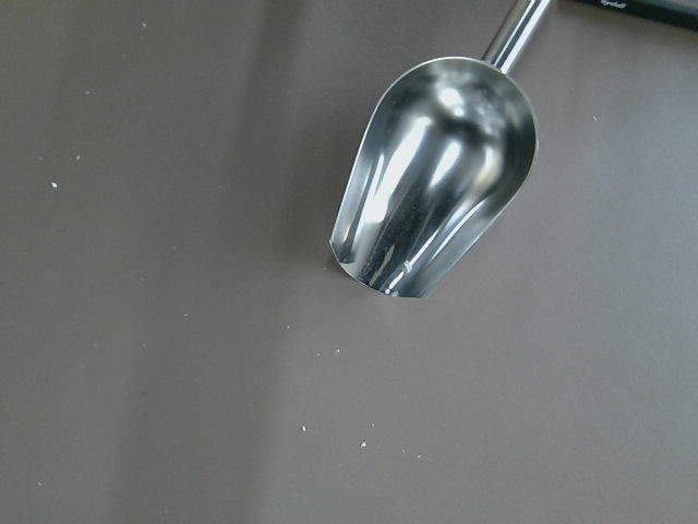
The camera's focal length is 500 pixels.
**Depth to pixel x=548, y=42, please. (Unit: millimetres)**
Approximately 327mm.

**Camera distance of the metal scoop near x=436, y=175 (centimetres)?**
Close to 30.8cm.

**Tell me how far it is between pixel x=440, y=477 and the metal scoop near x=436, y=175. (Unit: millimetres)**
Close to 194mm.

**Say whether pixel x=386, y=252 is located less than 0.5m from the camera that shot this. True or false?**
true

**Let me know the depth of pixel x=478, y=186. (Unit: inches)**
Pixel x=478, y=186 sits about 12.1in away.

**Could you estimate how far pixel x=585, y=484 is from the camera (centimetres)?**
Depth: 32.8cm.

